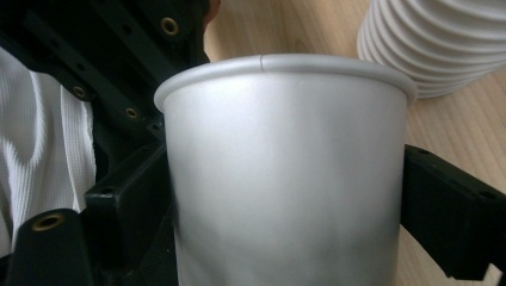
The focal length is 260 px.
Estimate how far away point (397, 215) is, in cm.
7.8
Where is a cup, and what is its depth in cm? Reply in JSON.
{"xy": [287, 173], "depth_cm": 6.1}
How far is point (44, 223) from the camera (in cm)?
6.0
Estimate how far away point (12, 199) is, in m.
0.217
